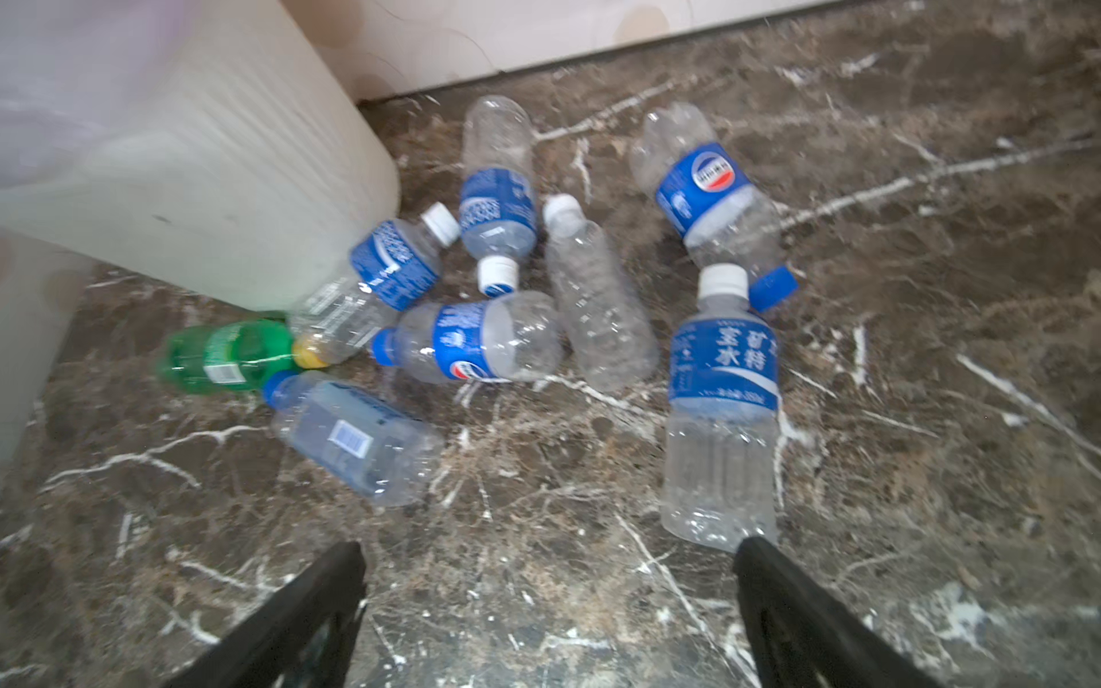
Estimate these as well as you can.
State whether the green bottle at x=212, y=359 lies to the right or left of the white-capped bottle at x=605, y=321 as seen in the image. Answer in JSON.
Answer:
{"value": "left"}
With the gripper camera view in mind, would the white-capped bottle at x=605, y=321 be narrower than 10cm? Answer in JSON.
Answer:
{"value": true}
